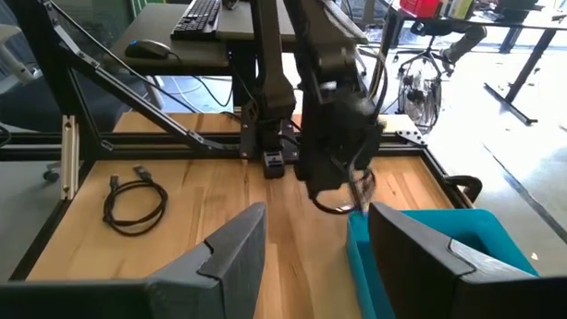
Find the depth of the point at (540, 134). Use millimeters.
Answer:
Around 2467 millimetres.
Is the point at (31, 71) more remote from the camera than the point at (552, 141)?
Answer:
No.
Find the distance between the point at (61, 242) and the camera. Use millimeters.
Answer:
Around 483 millimetres.
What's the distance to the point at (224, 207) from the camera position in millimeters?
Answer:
Around 560 millimetres.
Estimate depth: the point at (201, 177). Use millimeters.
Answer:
Around 616 millimetres.
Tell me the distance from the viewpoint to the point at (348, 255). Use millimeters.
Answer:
Around 493 millimetres.
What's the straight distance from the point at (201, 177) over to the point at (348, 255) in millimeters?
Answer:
Around 326 millimetres.
